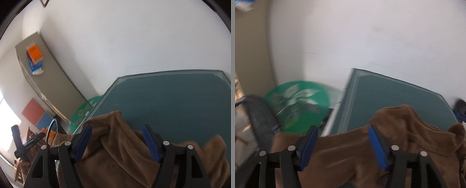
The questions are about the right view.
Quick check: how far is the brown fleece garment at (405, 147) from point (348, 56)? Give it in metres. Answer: 0.522 m.
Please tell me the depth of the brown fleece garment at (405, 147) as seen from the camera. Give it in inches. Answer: 9.3 in.
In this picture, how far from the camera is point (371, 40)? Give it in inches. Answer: 19.7 in.
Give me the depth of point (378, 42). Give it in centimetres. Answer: 50.5 cm.
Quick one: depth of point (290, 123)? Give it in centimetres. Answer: 43.9 cm.
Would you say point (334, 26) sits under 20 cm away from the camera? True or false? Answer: False.
